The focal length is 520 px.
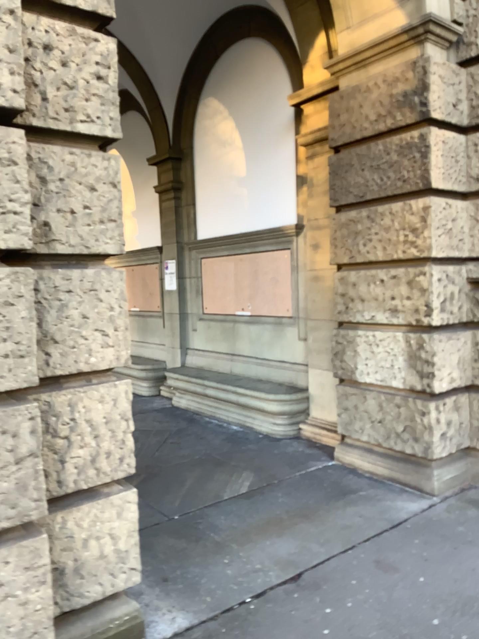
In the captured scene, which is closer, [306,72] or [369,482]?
[369,482]

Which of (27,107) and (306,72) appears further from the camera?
(306,72)

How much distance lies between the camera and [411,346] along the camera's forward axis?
13.3ft

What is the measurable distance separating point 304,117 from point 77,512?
3945 millimetres

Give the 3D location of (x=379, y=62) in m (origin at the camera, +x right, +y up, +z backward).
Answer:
(1.12, 2.00, -4.16)

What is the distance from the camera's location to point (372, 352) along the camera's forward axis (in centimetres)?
436

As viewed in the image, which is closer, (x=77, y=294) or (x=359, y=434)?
(x=77, y=294)

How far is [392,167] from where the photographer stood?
411 cm

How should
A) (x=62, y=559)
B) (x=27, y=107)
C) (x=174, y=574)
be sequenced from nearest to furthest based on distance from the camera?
1. (x=27, y=107)
2. (x=62, y=559)
3. (x=174, y=574)

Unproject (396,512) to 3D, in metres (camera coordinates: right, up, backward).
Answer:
(1.12, -1.41, -3.69)

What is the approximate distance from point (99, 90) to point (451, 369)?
3.05 meters

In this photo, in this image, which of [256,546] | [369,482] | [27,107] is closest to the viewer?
[27,107]

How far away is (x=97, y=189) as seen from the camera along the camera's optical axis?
226 cm

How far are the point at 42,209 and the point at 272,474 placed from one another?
308cm

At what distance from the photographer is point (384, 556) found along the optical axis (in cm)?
312

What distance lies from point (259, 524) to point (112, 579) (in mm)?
1410

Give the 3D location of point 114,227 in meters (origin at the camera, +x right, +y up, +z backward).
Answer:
(-0.55, 0.38, -2.31)

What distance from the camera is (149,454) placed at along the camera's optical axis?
4809mm

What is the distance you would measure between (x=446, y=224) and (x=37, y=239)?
9.74 ft

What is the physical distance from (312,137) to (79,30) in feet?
9.58

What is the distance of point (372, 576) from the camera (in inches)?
115

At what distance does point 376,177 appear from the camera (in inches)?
166

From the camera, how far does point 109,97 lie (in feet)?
7.49
